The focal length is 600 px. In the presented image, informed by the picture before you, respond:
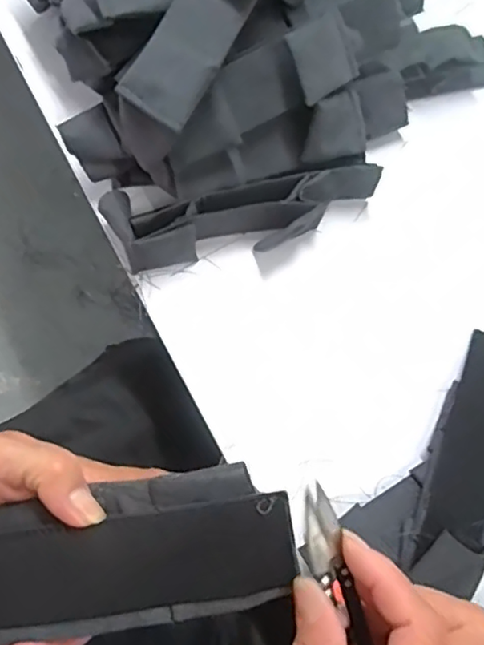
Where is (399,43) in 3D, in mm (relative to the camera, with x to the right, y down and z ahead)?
(117, -208, 468)

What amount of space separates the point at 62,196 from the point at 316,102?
3.219 ft

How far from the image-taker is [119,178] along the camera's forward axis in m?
0.47

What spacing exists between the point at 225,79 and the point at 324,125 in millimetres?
77

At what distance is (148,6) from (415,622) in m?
0.38

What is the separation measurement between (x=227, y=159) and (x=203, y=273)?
93 millimetres

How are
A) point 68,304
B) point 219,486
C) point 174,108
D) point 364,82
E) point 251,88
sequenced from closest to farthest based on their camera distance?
point 219,486 → point 174,108 → point 251,88 → point 364,82 → point 68,304

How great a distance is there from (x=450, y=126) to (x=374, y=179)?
0.11 m

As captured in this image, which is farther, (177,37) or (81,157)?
(81,157)

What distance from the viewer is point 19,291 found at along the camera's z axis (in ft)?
4.24

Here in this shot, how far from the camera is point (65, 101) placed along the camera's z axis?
1.643ft

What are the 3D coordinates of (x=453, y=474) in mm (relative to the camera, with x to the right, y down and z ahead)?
(144, 105, 418)

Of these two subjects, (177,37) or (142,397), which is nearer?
(177,37)

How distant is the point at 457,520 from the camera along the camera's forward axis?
39.9 centimetres

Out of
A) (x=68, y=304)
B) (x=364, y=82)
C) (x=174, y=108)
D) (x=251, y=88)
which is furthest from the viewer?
(x=68, y=304)

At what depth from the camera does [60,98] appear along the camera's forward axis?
0.50 meters

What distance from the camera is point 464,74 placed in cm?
50.9

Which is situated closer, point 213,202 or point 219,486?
point 219,486

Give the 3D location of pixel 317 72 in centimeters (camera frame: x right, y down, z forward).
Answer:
(4.9, -16.7, 41.4)

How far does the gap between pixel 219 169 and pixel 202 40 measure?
8.5 cm

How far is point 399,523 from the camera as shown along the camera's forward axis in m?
0.41

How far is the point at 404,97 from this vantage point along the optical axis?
0.50 meters

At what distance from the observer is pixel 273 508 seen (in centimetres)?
23.6
